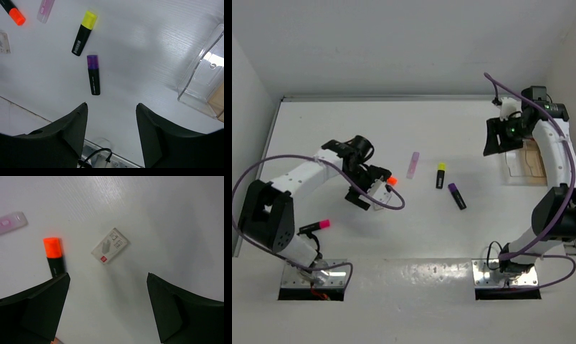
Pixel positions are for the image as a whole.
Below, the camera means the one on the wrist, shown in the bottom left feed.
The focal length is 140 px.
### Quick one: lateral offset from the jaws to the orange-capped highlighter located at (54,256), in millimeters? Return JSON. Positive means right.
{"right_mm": -93}

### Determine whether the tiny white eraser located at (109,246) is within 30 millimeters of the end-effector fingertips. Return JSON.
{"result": false}

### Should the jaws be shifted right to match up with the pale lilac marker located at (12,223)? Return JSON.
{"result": false}

